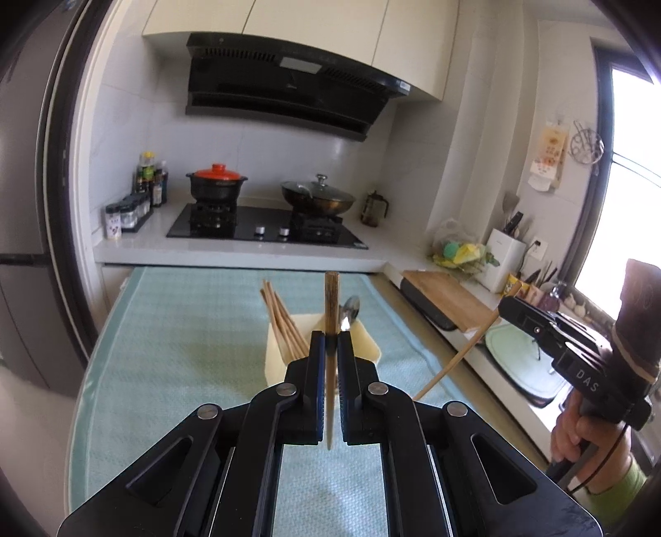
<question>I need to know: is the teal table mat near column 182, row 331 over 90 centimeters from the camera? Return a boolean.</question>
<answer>False</answer>
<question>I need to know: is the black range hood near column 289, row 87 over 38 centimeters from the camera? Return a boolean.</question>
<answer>True</answer>
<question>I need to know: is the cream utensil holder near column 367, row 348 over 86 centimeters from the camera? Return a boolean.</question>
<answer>False</answer>
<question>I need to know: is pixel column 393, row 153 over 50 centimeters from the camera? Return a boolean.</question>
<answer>True</answer>
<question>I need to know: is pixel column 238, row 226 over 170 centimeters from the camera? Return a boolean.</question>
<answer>False</answer>
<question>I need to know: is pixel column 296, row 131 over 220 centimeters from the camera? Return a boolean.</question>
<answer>False</answer>
